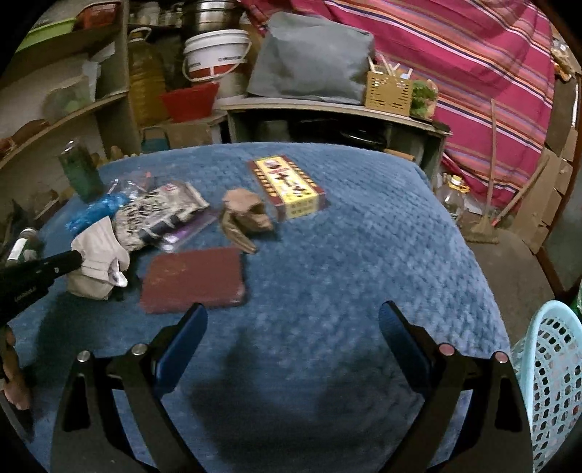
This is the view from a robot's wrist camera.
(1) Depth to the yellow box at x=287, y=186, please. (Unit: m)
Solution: Around 0.249 metres.
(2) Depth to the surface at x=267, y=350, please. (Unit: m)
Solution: Around 0.130 metres.
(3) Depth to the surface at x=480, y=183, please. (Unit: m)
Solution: Around 0.918 metres.
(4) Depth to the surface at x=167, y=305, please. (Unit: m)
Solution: Around 0.144 metres.
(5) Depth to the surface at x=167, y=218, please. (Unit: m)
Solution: Around 0.201 metres.
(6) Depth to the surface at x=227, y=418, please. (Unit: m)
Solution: Around 0.094 metres.
